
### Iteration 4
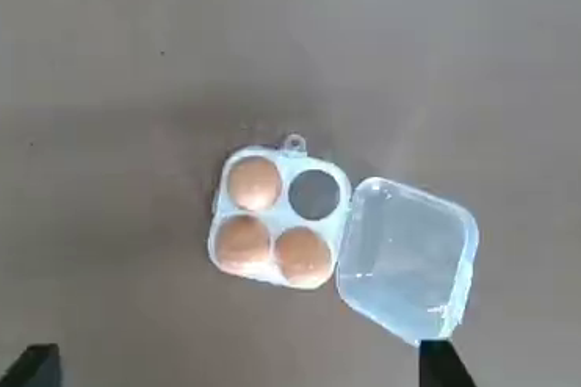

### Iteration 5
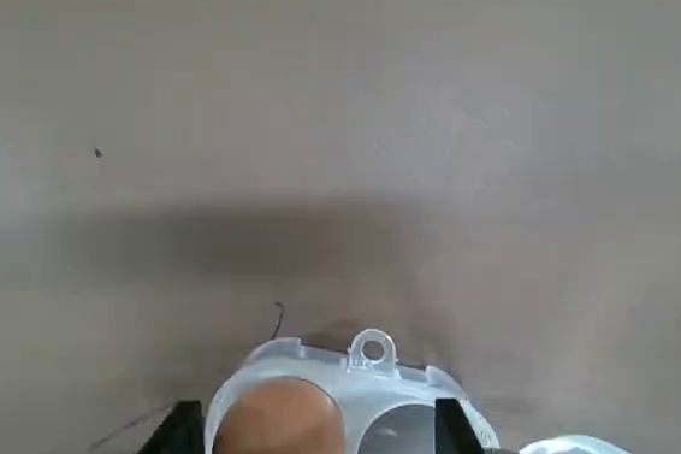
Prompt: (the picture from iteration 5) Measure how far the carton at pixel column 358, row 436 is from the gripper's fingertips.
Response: Approximately 0.7 inches.

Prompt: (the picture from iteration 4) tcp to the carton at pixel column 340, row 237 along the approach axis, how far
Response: Approximately 11.7 inches.

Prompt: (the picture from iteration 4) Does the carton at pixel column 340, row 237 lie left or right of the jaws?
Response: Right.

